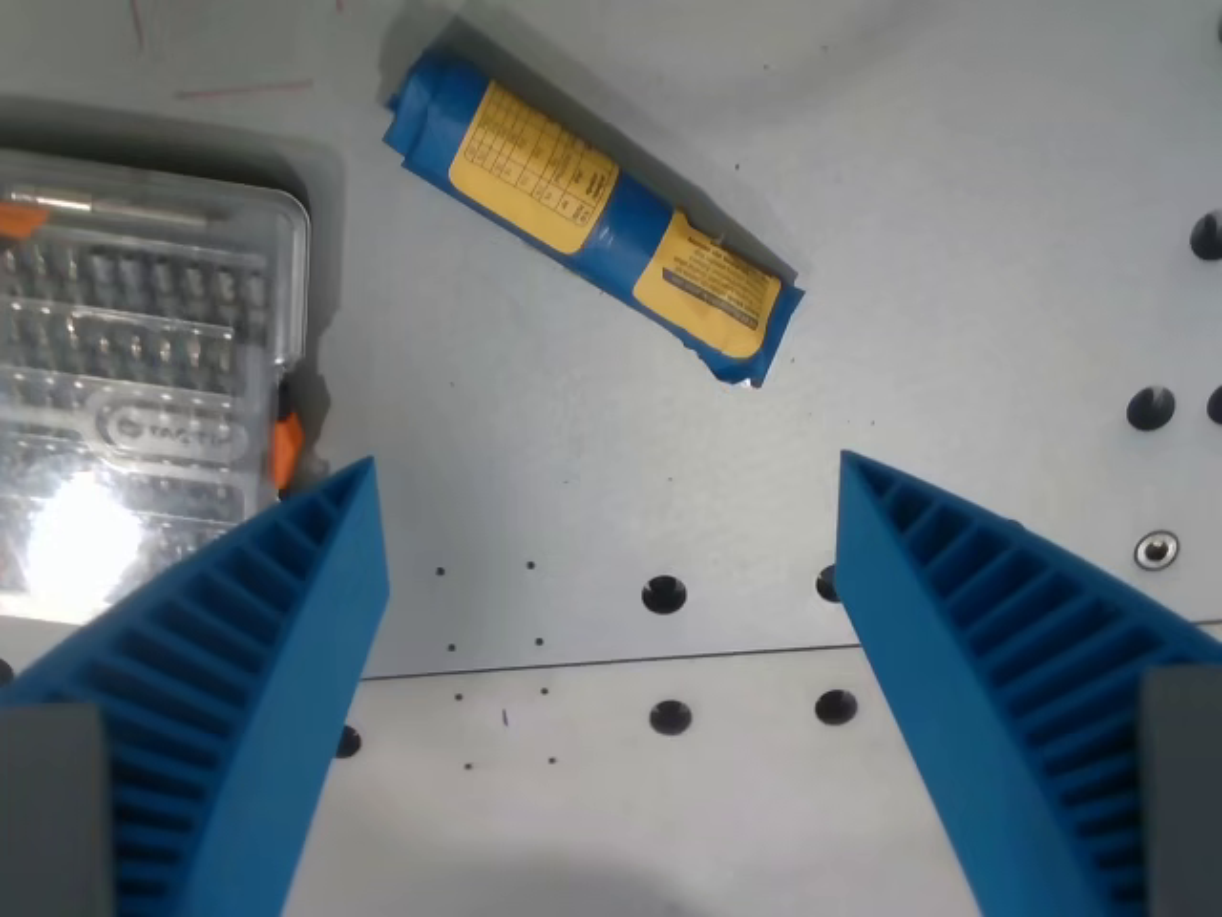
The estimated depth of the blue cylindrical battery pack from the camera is 360 millimetres.
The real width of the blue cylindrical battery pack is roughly 35 millimetres.
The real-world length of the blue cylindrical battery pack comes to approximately 147 millimetres.
